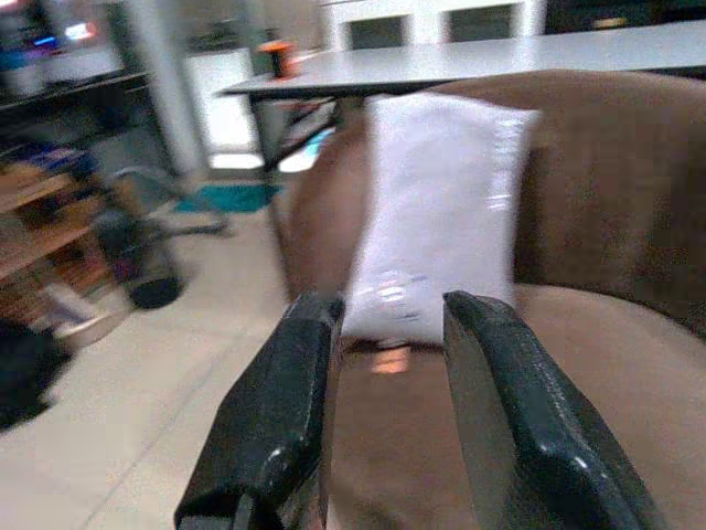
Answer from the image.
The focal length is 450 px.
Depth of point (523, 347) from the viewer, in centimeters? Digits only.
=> 7.3
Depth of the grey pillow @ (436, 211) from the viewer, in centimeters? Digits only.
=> 66.0
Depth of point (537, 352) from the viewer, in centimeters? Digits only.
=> 7.2
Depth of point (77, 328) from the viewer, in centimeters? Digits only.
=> 134.0
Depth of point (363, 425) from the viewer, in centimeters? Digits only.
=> 60.9
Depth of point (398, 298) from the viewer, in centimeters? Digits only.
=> 65.2
